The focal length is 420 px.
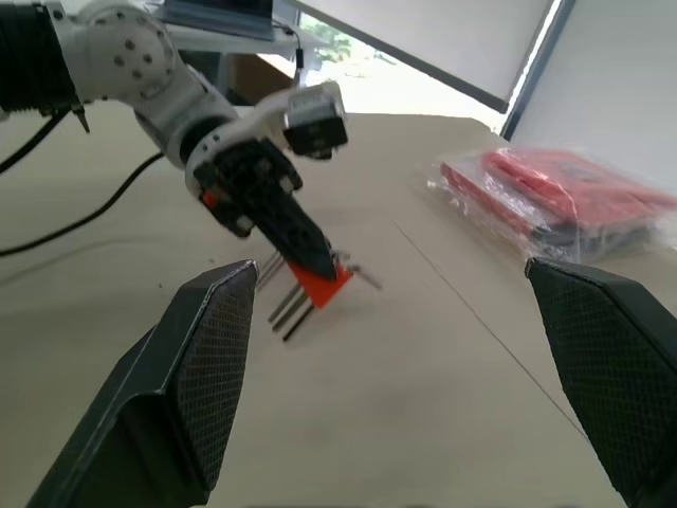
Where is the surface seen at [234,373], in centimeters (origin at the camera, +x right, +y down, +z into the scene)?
(-2.0, 2.4, 8.4)

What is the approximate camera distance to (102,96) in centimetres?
26.0

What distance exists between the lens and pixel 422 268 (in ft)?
1.41

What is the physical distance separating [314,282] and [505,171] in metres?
0.40

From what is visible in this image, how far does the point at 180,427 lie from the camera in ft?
0.20

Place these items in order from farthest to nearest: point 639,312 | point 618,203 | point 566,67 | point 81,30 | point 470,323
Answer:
point 566,67
point 618,203
point 470,323
point 81,30
point 639,312

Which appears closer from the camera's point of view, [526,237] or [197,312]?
[197,312]

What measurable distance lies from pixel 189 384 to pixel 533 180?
0.56 meters

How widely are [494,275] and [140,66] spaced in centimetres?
37.2

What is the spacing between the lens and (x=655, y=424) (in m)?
0.06

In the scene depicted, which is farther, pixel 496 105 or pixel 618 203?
pixel 496 105

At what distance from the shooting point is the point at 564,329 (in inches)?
3.38

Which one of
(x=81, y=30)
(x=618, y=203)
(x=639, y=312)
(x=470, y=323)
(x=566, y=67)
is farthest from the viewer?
(x=566, y=67)

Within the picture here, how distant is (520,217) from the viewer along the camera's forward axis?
0.47 meters

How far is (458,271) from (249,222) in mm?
246

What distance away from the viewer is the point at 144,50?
0.25 m

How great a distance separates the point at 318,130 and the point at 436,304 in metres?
0.20

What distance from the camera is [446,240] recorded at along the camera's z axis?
482 millimetres

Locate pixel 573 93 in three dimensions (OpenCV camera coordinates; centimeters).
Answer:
(49.4, -32.8, 85.1)

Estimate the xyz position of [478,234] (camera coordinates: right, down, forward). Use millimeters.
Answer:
(174, -23, 502)

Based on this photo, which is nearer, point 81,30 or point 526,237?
point 81,30

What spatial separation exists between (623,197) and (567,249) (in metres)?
0.15

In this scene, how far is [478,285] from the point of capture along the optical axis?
0.42 meters
